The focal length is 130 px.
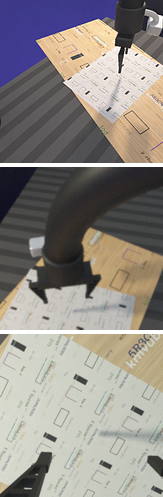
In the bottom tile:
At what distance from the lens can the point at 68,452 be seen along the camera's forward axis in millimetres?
182

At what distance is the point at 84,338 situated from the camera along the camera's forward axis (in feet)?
0.512

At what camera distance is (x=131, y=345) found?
162 millimetres

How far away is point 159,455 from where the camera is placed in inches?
7.58

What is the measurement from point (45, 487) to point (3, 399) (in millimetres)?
132

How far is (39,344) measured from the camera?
6.04 inches

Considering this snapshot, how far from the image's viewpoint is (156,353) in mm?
166

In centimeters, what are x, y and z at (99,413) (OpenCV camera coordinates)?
(2.3, -0.3, 17.5)

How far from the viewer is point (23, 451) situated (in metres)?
0.178

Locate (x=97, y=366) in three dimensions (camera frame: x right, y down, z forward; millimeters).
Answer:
(20, -62, 163)

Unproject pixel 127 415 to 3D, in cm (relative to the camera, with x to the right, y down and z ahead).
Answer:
(6.0, 0.0, 17.8)

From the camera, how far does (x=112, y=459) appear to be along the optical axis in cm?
18.9

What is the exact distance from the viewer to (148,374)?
17.0 centimetres
